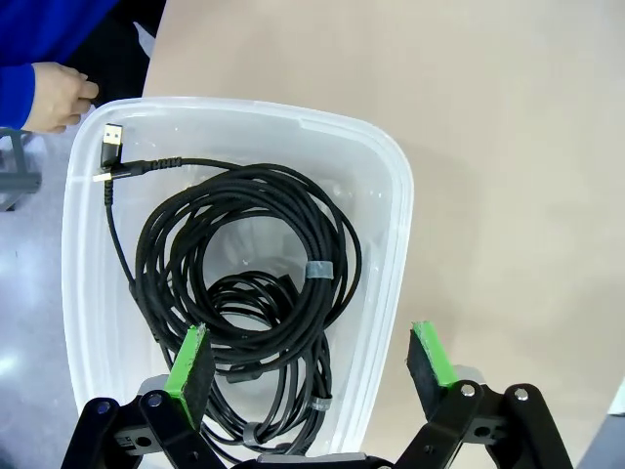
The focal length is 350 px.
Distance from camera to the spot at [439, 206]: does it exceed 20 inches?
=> No
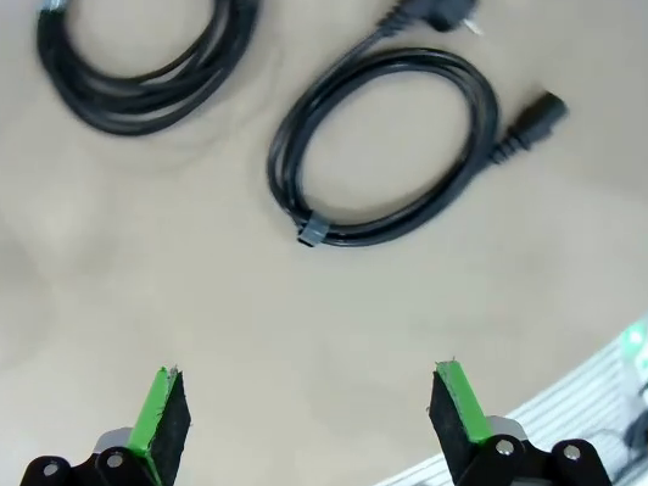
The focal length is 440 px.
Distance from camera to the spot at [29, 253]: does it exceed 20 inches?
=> No
